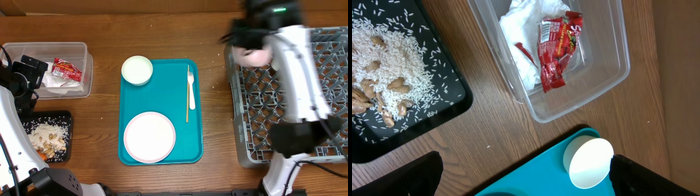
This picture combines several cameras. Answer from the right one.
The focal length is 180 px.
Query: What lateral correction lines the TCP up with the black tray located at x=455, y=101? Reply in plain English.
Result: It's 4.8 inches to the left.
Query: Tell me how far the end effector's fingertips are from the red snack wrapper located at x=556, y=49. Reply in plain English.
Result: The red snack wrapper located at x=556, y=49 is 8.8 inches away.
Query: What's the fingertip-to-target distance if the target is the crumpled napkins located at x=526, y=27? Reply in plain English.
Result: It measures 9.3 inches.
